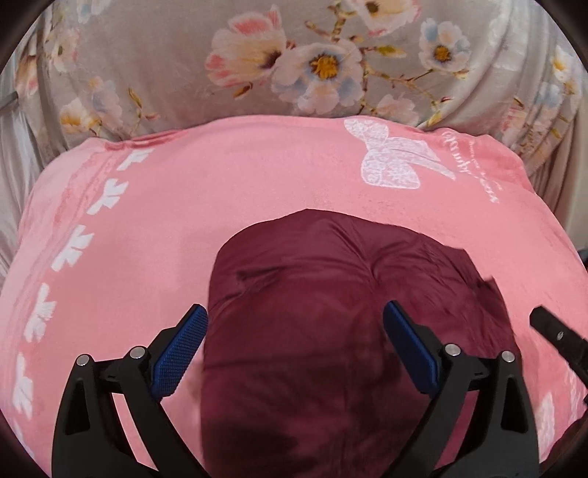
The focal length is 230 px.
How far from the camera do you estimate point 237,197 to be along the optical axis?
33.5 centimetres

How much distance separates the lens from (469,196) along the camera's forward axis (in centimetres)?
31.8

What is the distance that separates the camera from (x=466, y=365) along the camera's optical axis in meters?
0.05

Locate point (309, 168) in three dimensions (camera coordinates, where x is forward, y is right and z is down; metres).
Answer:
(0.363, 0.027, -0.116)

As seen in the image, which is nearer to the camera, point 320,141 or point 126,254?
point 126,254

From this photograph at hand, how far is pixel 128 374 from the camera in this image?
0.167 ft

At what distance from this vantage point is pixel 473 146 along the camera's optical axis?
17.02 inches

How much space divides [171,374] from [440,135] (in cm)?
68.5

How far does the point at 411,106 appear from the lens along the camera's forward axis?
462mm

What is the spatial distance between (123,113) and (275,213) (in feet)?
1.79

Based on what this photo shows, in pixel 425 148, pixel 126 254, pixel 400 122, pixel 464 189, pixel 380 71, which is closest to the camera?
pixel 126 254

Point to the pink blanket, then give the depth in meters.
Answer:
[183,220], 0.311 meters

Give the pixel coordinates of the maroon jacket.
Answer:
[330, 313]

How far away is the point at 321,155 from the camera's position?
1.265 feet

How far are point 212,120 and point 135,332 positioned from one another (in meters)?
0.52

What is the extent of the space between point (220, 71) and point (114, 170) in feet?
1.17

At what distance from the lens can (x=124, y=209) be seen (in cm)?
34.1

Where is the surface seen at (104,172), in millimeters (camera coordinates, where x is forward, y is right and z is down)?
(410, -487, -169)

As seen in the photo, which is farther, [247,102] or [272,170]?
[247,102]
